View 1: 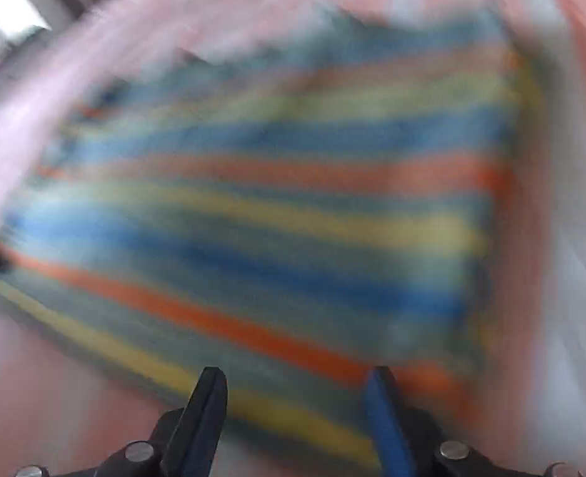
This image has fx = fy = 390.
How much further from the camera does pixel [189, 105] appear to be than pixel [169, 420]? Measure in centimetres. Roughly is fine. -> Pixel [189, 105] sits 19 centimetres further back.
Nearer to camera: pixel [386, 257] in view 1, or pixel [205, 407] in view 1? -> Pixel [205, 407] in view 1, I think.
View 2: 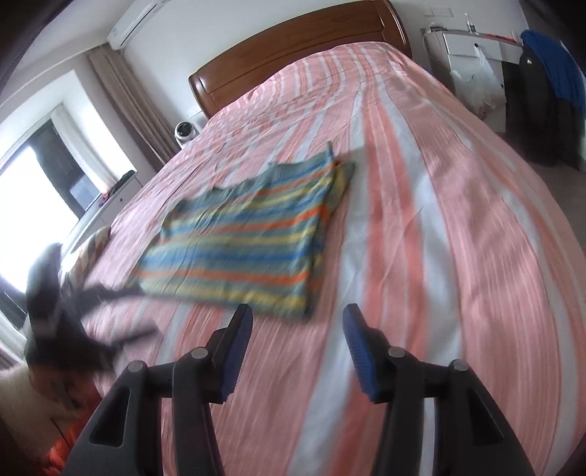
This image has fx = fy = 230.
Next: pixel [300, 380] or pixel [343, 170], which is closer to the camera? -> Pixel [300, 380].
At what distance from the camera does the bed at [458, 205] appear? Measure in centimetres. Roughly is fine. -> 18 centimetres, roughly.
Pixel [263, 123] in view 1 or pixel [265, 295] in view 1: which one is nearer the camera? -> Pixel [265, 295] in view 1, it seems.
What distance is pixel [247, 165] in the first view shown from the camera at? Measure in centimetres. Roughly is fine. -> I'd say 20 centimetres.
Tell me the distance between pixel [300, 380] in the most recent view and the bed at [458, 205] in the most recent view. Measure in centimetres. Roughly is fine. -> About 22 centimetres apart.
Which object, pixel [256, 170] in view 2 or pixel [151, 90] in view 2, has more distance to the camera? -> Pixel [151, 90] in view 2 is further away.
